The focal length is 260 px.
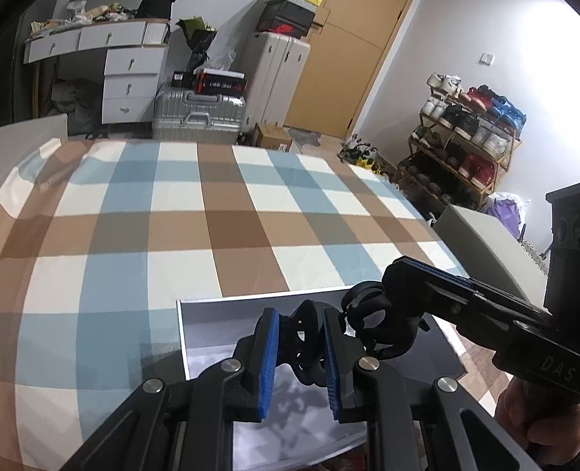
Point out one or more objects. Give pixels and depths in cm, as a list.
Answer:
- checked tablecloth (215,226): 27.2 cm
- open grey-white box (211,339): 16.1 cm
- black openwork plastic clip (305,346): 11.4 cm

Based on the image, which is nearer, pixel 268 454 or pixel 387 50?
pixel 268 454

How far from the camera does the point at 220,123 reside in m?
1.22

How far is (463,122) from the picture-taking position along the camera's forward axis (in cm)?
111.4

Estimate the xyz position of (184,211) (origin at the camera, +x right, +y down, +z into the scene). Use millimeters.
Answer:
(-120, -29, 275)

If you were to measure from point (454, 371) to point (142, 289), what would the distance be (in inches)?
10.13

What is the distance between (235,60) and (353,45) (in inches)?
39.34

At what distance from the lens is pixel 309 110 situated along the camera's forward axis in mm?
2082

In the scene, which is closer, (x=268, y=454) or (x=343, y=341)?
(x=343, y=341)

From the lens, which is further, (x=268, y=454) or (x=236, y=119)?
(x=236, y=119)

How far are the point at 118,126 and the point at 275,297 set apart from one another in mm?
1651

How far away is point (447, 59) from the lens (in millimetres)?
1372

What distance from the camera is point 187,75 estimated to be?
110.8 cm

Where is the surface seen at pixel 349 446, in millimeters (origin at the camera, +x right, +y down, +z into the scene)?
(27, 97, 88)

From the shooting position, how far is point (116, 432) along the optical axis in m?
0.04

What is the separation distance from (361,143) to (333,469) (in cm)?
223.7

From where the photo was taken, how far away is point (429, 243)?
0.41m

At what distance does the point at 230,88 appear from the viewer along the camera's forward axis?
1.13m
